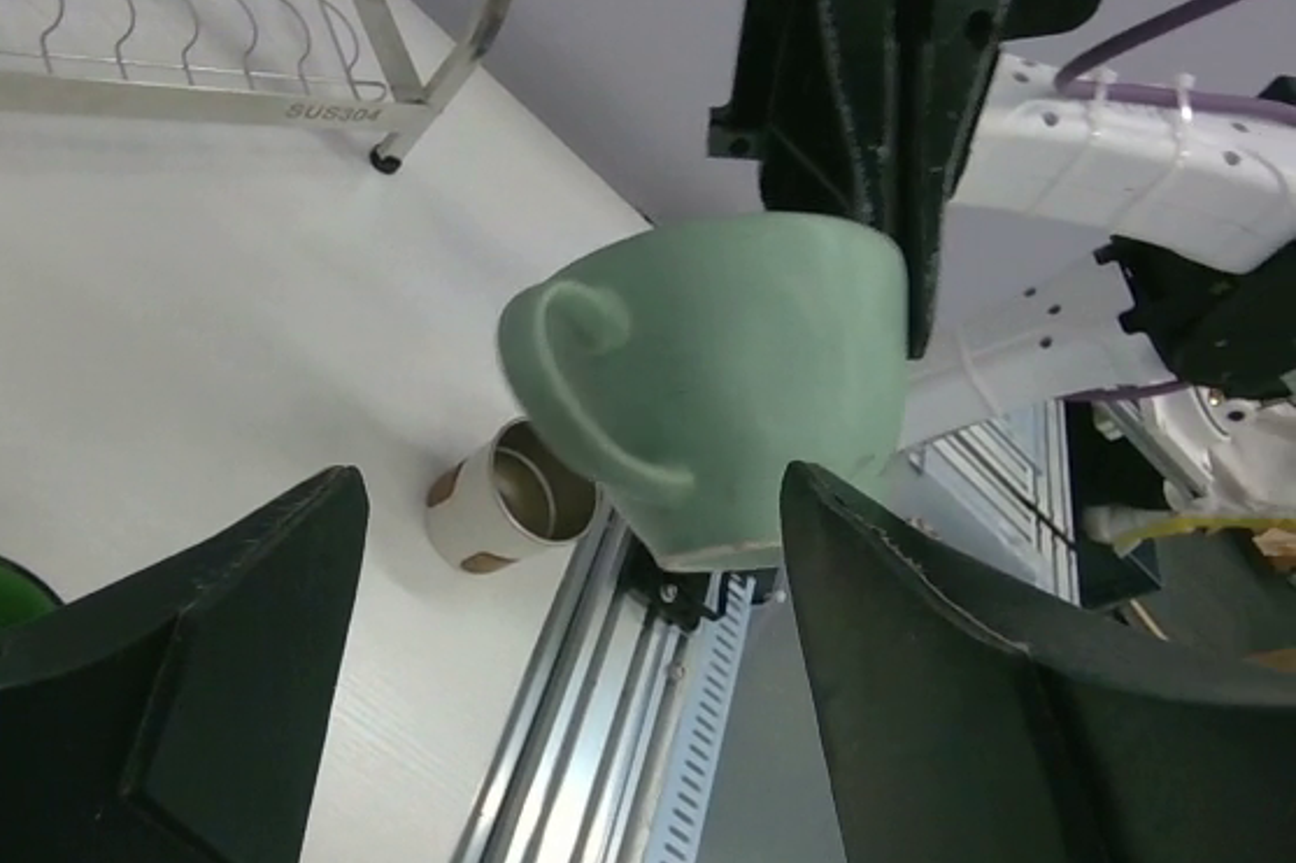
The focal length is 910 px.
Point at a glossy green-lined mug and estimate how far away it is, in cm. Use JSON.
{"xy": [699, 357], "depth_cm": 18.0}
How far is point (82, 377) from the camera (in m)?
0.466
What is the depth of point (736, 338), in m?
0.179
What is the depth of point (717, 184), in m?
0.863
